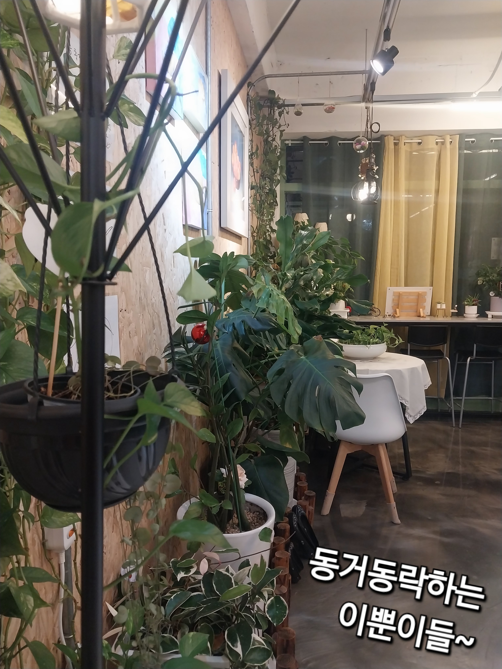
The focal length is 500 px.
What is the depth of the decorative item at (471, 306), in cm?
480.0
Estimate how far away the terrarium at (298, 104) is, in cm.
343.9
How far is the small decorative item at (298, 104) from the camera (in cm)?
343.9
